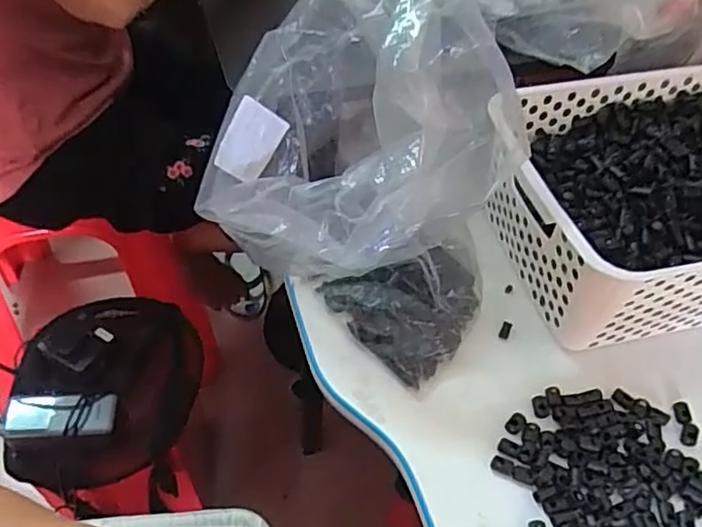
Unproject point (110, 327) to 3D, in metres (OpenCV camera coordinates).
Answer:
(-0.326, 0.087, 0.849)

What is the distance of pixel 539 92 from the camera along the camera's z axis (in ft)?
1.85

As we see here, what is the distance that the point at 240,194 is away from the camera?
0.49 meters

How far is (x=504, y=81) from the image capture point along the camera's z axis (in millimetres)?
666

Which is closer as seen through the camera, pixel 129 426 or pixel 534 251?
pixel 534 251

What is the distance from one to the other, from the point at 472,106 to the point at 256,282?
800 mm

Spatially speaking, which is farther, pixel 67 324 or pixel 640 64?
pixel 67 324

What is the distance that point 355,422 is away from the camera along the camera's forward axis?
1.515 ft

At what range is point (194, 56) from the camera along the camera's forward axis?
1019 mm

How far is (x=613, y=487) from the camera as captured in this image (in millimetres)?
434

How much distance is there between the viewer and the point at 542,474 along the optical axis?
1.428 ft

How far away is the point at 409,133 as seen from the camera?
0.42 metres

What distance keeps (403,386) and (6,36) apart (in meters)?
0.60

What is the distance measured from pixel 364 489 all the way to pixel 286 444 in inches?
6.52

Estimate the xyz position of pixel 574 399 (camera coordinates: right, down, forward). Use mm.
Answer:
(166, 102, 480)

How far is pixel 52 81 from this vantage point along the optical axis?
76.1cm

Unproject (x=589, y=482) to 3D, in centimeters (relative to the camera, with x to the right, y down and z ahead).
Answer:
(16.1, 14.8, 43.4)

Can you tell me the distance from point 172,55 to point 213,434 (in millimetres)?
656

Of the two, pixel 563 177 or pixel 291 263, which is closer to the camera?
pixel 291 263

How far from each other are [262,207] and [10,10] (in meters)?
0.43

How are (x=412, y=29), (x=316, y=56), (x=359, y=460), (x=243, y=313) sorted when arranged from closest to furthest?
(x=412, y=29), (x=316, y=56), (x=359, y=460), (x=243, y=313)

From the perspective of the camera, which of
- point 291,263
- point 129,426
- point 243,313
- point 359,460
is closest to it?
point 291,263

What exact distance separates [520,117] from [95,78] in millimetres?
535
